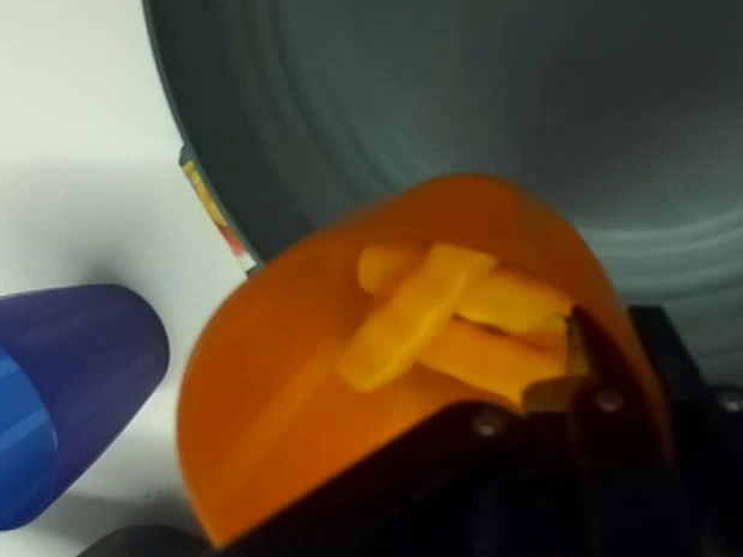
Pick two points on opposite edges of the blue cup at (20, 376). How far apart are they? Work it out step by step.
Real span ≈ 7.0 cm
Endpoints: (1, 298), (51, 503)
Span in pixels = sqrt((51 - 1)^2 + (503 - 298)^2) = 211 px
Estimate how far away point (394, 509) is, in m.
0.103
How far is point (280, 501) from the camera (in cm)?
17.2
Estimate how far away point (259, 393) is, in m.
0.171
